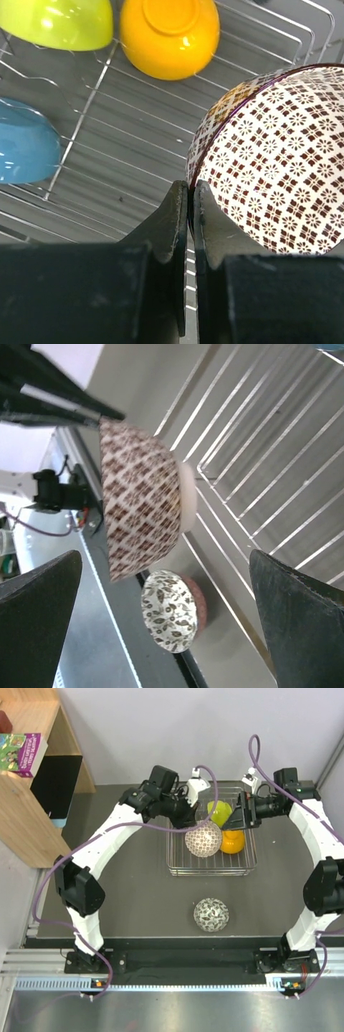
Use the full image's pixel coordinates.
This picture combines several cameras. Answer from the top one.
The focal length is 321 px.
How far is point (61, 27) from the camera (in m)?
0.271
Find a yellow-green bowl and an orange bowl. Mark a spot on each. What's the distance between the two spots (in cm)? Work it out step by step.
Yellow-green bowl: at (54, 4), depth ≈ 26.6 cm
Orange bowl: at (170, 25), depth ≈ 30.1 cm
Gap in the image plane ≈ 9.5 cm
Depth gap = 30.1 − 26.6 = 3.5 cm
Distance = √(gap in the image plane² + depth gap²) = √(9.5² + 3.5²) = 10.1 cm
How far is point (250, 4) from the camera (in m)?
0.387
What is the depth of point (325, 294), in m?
0.031
